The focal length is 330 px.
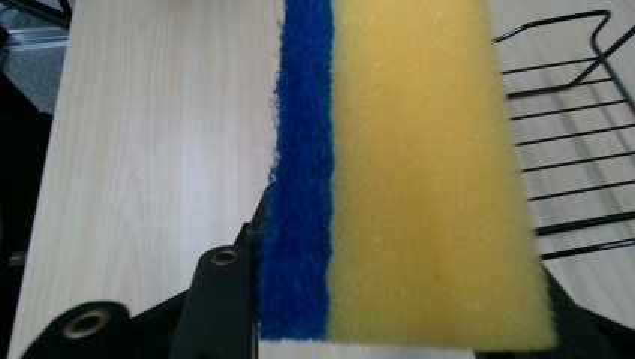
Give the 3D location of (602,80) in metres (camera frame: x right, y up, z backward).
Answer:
(0.225, 0.078, -0.255)

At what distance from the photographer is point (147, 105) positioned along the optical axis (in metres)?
0.27

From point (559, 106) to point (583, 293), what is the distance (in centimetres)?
13.9

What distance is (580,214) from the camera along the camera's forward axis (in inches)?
8.68

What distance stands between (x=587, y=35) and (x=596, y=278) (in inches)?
8.06

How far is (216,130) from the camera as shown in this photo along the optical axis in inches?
10.10

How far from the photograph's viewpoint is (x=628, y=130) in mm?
240

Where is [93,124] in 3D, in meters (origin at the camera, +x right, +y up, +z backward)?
(-0.182, 0.044, -0.263)

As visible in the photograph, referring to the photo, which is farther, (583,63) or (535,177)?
(583,63)

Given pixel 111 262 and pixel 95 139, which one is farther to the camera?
pixel 95 139

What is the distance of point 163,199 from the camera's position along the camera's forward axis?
23.7 cm

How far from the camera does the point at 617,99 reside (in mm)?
251

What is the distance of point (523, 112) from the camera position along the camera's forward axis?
250 mm

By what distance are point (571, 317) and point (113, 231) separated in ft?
0.84

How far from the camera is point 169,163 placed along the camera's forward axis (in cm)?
24.7

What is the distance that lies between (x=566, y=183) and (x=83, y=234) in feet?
1.13

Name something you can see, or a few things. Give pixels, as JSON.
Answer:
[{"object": "sponge", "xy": [408, 172]}]

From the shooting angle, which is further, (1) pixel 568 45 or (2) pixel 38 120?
(2) pixel 38 120
